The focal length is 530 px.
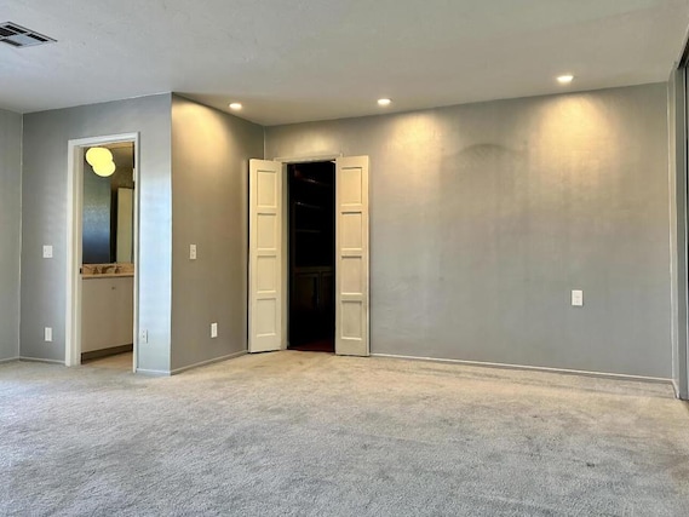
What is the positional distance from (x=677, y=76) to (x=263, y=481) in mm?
3897

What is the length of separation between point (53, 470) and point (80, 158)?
11.2ft

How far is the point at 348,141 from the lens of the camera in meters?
5.39

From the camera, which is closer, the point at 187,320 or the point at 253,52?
the point at 253,52

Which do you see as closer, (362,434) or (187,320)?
(362,434)

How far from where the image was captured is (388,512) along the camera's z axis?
2031 millimetres

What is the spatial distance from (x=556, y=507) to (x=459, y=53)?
284 cm

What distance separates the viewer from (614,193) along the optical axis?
4.38 meters

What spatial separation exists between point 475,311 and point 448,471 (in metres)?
2.56

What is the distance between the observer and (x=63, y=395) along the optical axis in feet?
12.4

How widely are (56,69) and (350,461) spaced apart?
3.50m

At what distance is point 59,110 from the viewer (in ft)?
16.4

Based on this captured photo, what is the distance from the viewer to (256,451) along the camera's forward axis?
2675mm

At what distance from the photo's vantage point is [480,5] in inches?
115

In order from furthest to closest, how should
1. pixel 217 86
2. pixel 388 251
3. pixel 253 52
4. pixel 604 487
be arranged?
pixel 388 251 → pixel 217 86 → pixel 253 52 → pixel 604 487

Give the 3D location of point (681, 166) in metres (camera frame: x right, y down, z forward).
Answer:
(2.40, -0.66, 3.81)

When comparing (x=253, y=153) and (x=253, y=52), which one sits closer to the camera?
(x=253, y=52)

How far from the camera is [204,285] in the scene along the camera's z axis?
15.9 feet

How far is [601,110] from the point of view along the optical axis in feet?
14.5

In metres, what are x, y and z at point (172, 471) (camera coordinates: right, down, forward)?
(-0.78, 0.97, 2.41)

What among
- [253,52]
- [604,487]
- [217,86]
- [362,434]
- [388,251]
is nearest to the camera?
[604,487]

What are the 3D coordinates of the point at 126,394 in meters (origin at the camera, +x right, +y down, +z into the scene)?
(-1.57, 0.98, 3.81)

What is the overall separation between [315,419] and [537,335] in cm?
233
